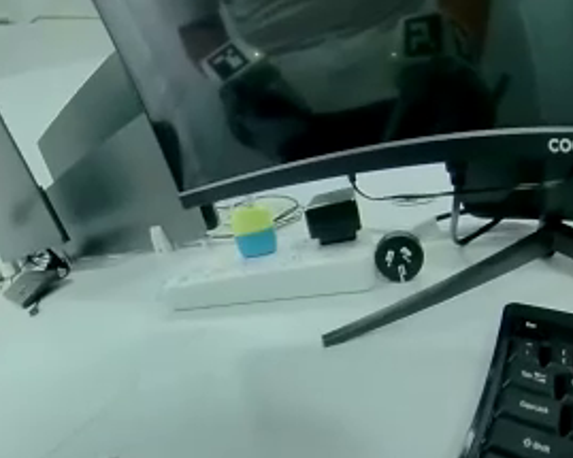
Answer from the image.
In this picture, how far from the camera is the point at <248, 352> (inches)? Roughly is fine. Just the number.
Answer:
10
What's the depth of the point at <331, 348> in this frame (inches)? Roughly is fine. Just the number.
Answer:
9
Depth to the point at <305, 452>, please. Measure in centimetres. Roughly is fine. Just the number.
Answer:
15
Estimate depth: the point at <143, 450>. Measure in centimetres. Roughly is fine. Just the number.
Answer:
15
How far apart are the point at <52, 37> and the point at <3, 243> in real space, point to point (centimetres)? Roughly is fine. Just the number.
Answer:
372
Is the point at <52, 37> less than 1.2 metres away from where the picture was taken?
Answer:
nope
